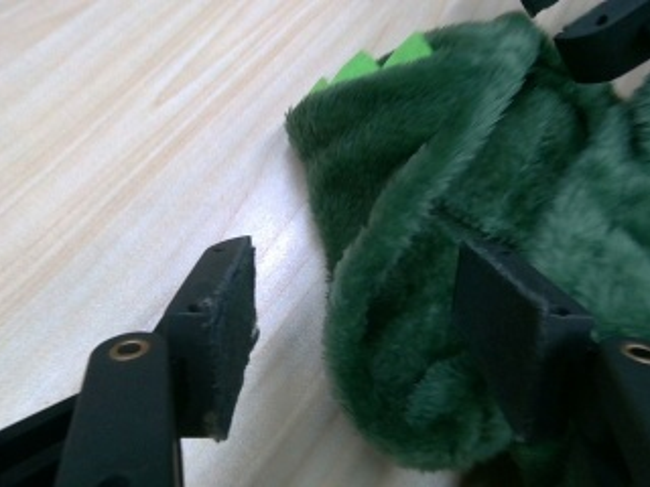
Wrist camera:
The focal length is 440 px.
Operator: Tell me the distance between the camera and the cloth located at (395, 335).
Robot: 4.8 inches
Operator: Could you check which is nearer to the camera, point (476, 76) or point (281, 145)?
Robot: point (476, 76)
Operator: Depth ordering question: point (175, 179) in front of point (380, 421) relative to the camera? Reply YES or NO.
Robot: NO
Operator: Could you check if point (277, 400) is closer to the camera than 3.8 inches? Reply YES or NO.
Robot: NO
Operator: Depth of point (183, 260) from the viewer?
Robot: 5.6 inches
